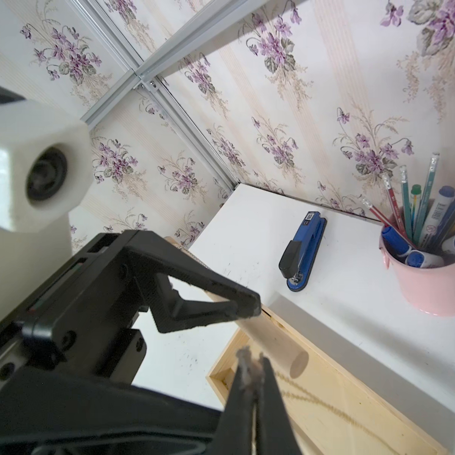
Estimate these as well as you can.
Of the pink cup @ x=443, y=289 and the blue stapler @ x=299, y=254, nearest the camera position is the pink cup.
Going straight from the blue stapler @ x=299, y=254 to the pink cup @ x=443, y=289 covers 219 millimetres.
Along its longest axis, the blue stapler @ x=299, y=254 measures 149 millimetres.
